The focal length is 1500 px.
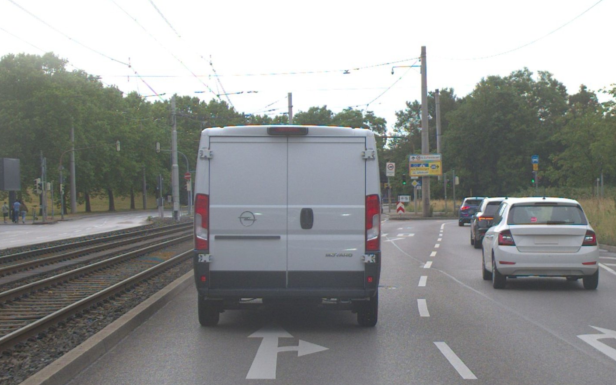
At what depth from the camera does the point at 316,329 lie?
53.3ft

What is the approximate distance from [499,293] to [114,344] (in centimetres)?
998

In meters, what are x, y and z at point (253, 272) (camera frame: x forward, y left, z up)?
(15.43, 0.56, -0.82)

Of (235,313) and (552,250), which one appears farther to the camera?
(552,250)

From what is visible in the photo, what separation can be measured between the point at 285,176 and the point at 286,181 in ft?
0.17

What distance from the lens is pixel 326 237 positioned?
1544 centimetres

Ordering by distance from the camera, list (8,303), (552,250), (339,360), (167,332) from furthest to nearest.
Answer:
(552,250)
(8,303)
(167,332)
(339,360)

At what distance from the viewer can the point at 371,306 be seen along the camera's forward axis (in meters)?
15.6

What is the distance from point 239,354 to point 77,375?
3004mm

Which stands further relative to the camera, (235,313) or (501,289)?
(501,289)

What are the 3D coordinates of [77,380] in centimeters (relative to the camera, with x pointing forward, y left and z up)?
(1175, 181, -146)

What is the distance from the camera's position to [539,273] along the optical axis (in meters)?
22.6

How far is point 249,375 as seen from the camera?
12.4 m

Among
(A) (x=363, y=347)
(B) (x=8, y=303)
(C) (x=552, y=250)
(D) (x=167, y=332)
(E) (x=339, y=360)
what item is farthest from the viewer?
(C) (x=552, y=250)

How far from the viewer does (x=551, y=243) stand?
73.9ft

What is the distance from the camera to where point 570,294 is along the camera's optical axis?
2252 cm

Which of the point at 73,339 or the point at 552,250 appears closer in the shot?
the point at 73,339

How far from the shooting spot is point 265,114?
15.4 m

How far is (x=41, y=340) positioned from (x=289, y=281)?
2.65 m

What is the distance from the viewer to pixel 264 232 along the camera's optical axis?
608 inches

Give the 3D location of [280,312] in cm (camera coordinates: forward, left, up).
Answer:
(1618, 30, -128)

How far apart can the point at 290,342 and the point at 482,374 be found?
298cm

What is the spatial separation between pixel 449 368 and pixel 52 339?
15.1 feet
